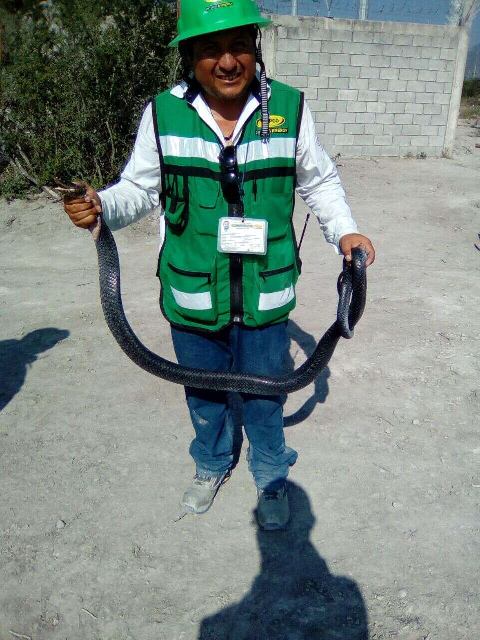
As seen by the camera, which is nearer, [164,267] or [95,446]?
[164,267]

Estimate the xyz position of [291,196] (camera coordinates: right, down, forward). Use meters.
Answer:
(0.22, -0.53, 2.30)

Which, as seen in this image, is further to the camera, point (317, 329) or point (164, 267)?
point (317, 329)

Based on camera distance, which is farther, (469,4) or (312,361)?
(469,4)

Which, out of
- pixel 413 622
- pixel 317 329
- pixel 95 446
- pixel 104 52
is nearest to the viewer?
pixel 413 622

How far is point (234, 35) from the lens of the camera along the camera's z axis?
2.01m

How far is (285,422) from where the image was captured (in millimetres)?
3396

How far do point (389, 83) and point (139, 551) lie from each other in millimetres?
10784

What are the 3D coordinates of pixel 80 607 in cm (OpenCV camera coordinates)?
(-66, 119, 224)

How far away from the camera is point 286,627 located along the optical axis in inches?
84.8

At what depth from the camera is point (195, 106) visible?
2135 mm

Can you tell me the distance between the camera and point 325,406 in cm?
353

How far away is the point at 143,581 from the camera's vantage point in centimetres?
235

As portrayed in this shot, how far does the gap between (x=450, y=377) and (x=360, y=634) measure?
83.6 inches

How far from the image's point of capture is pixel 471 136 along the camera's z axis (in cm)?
1579

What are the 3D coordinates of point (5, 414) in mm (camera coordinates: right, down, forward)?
(-1512, 612, 3488)

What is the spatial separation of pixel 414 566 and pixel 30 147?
8061 millimetres

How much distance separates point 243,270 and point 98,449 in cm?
155

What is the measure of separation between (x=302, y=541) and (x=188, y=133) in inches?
75.0

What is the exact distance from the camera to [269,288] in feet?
7.54

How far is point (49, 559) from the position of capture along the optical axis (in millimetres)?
2457

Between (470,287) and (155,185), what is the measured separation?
3917 mm

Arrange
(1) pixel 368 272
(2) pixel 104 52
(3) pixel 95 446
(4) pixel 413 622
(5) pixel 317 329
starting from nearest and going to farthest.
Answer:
1. (4) pixel 413 622
2. (3) pixel 95 446
3. (5) pixel 317 329
4. (1) pixel 368 272
5. (2) pixel 104 52
